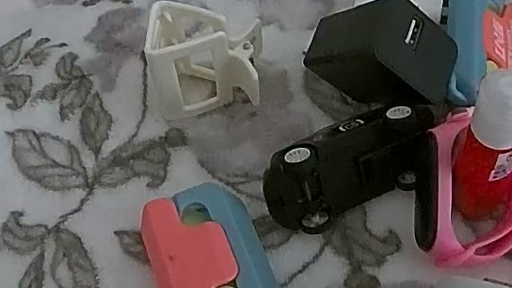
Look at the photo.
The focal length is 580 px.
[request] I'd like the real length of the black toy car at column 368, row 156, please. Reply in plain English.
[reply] It comes to about 76 millimetres.
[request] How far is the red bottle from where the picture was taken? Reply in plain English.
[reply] 191 millimetres or so.
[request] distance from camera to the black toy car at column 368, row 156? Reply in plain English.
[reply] 223 millimetres, roughly.
